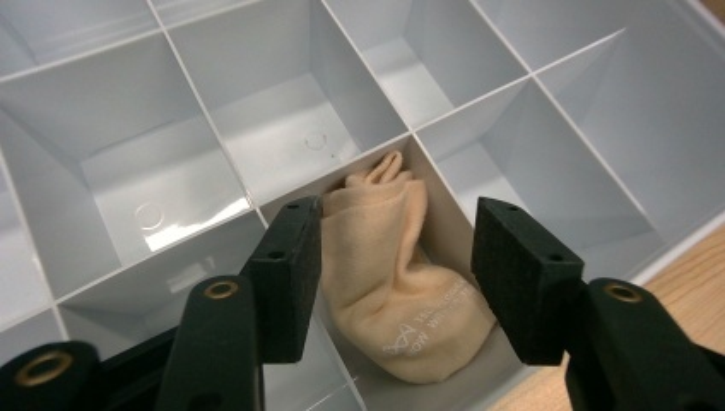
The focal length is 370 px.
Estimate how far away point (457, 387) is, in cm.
10.8
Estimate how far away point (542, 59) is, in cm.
21.0
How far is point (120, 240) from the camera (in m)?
0.162
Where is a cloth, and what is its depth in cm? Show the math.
Pixel: (411, 312)
Opposite edges: (345, 187), (443, 377)
Size in pixels = √((443 - 345)² + (377 - 187)²) = 214 px
Physical size ≈ 6.9 cm
Depth = focal length × physical size / size in pixels = 370 × 6.9 / 214 = 11.9 cm
